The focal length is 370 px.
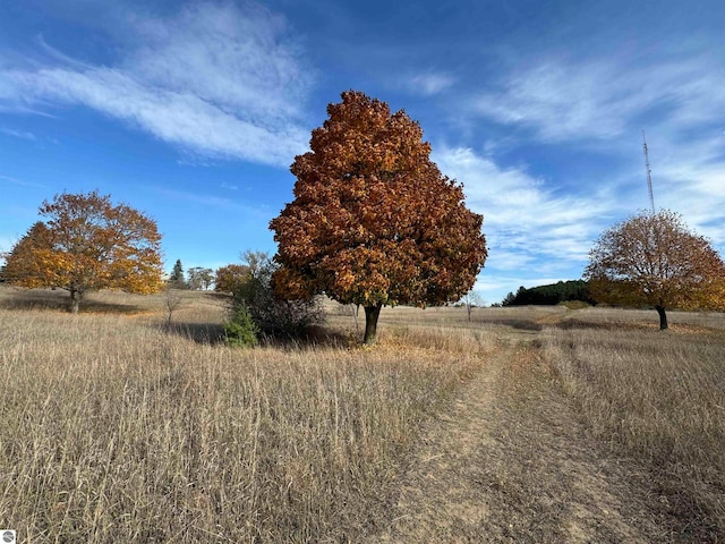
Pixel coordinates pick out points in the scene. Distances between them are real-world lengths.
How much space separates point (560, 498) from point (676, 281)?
29740 millimetres

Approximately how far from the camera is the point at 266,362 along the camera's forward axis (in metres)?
10.4

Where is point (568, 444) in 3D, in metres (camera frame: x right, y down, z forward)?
(3.24, 2.72, 5.77)

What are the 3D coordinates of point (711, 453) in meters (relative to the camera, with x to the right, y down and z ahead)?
(4.70, 2.45, 4.92)

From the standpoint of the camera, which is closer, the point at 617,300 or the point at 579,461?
the point at 579,461

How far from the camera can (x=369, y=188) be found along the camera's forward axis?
41.4 ft

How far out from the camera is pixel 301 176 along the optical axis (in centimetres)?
1455

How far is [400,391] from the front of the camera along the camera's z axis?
7.50 m

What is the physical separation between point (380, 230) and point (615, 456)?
28.2ft

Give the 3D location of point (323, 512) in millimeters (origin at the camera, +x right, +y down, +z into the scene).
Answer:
(-382, 2353, 3576)

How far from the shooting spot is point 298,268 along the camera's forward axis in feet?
44.4

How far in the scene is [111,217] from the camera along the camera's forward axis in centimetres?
2703

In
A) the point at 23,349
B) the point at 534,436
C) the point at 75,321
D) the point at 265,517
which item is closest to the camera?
the point at 265,517

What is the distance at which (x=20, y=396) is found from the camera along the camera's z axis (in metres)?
6.02

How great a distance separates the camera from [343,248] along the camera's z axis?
40.8ft

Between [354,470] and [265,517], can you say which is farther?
[354,470]

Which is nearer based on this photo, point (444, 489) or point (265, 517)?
point (265, 517)

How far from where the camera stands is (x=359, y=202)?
40.5ft

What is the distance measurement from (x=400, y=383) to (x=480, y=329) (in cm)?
2179

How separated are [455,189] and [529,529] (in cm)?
1216

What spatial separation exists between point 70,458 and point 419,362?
8.83 m

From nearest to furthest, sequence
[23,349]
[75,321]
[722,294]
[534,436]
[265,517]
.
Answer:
[265,517] < [534,436] < [23,349] < [75,321] < [722,294]

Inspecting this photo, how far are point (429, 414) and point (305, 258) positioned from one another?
7475 mm
